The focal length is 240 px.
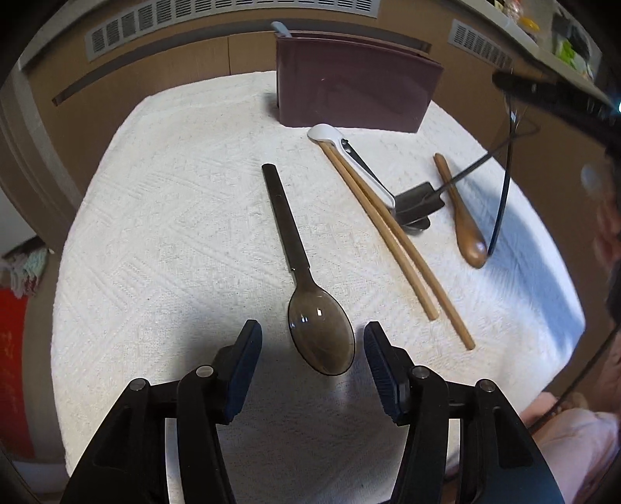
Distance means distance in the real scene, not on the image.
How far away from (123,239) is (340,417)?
19.2cm

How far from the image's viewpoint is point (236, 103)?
25.8 centimetres

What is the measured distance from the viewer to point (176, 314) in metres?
0.122

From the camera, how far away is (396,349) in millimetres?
91

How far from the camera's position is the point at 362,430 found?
0.325ft

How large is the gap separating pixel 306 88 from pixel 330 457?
0.286 metres

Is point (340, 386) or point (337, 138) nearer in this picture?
point (340, 386)

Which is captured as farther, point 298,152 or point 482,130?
point 482,130

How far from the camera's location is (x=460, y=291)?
0.144 meters

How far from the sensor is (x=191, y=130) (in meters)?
0.220

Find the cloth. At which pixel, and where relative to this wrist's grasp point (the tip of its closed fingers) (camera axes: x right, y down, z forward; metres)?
[174, 193], offset (-0.112, -0.092, 0.038)

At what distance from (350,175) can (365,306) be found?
11.1 cm

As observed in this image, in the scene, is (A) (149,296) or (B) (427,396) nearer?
(B) (427,396)

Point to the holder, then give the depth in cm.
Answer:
[354, 93], 19.8 cm

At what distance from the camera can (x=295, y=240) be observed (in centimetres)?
14.7

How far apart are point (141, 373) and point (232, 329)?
6.5 cm

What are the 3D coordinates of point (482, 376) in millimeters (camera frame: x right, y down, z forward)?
(112, 75, 113)

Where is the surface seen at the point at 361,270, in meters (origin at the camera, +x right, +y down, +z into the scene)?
(0.032, 0.005, 0.147)

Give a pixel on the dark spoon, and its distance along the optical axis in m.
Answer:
[306, 290], 0.128 m

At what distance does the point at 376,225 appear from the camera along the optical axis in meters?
0.165
